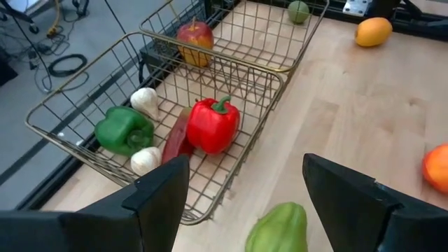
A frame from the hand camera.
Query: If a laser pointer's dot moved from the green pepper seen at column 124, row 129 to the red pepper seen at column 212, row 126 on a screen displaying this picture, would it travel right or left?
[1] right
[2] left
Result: [1]
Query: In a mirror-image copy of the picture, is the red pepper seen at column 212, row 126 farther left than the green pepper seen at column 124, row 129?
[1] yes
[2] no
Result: [1]
